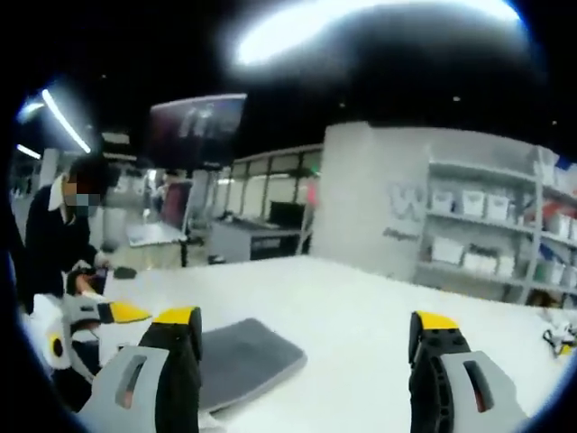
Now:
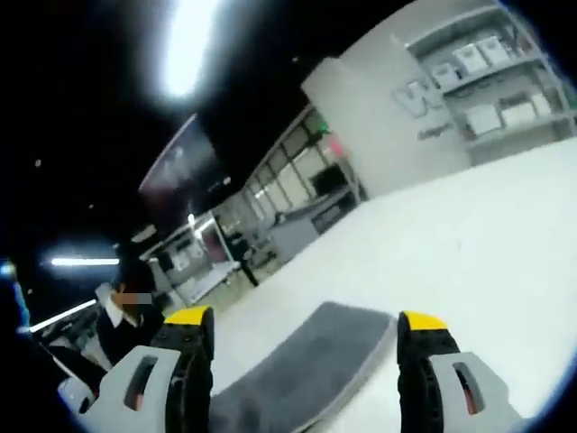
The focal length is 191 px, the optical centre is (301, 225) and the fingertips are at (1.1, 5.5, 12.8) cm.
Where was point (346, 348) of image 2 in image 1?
[265, 359]
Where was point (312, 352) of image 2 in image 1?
[237, 350]
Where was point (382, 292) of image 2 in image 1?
[300, 335]
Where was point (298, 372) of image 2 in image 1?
[222, 361]
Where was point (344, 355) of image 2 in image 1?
[264, 364]
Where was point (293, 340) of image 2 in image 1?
[219, 334]
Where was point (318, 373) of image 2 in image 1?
[240, 369]
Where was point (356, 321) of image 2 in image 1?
[277, 344]
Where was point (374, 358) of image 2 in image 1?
[282, 375]
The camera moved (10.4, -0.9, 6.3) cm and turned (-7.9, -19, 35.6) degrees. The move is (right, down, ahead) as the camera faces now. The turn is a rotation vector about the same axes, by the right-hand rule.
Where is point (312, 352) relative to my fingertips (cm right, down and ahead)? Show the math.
Same point in image 1: (237, 350)
Lens distortion: significant, but it mostly cancels in the depth
Corrected for the turn = (237, 350) rotated by (7.9, 19, -35.6) degrees = (371, 312)
Shift in x = 371 - 312 = 59 px
Pixels from centre = 371 - 301 = 70 px
Depth = (focal length × move right - pixels from centre × move ahead) / shift = (191 × 10.4 - 70 × 6.3) / 59 = (1986.4 - 441) / 59 = 1545.4 / 59 = 26.2 cm
Right of the camera ≈ 1.8 cm
Down from the camera ≈ 20.6 cm
Offset = (right, down, depth) - fingertips = (1.8, 20.6, 26.2) - (1.1, 5.5, 12.8) = (0.7, 15.1, 13.4) cm
Between the fingers? no
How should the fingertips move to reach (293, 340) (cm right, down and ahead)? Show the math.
Same point in image 1: (219, 334)
Lens distortion: significant, but it mostly cancels in the depth
Corrected for the turn = (219, 334) rotated by (7.9, 19, -35.6) degrees = (348, 306)
Shift in x = 348 - 293 = 55 px
Pixels from centre = 348 - 301 = 47 px
Depth = (focal length × move right - pixels from centre × move ahead) / shift = (191 × 10.4 - 47 × 6.3) / 55 = (1986.4 - 296.1) / 55 = 1690.3 / 55 = 30.7 cm
Right of the camera ≈ -1.4 cm
Down from the camera ≈ 21.2 cm
Offset = (right, down, depth) - fingertips = (-1.4, 21.2, 30.7) - (1.1, 5.5, 12.8) = (-2.5, 15.7, 17.9) cm
Between the fingers? no
